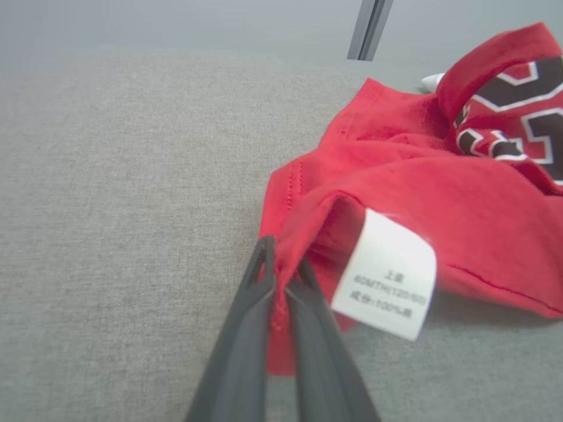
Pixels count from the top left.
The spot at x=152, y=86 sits 0.244 meters from the camera.
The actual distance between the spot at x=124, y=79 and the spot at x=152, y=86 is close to 0.030 meters.
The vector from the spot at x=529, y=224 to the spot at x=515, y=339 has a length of 0.066 meters.
